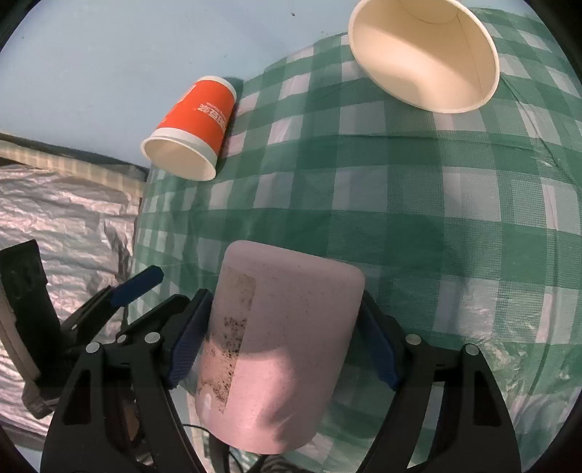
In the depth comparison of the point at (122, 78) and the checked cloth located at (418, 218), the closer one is the checked cloth located at (418, 218).
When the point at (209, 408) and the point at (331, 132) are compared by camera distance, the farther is the point at (331, 132).
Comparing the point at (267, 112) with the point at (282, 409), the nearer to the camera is the point at (282, 409).
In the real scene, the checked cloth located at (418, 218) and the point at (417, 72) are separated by 10.2 cm, point to point.
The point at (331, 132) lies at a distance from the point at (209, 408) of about 18.3 cm.
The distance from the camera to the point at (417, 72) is 9.9 cm.
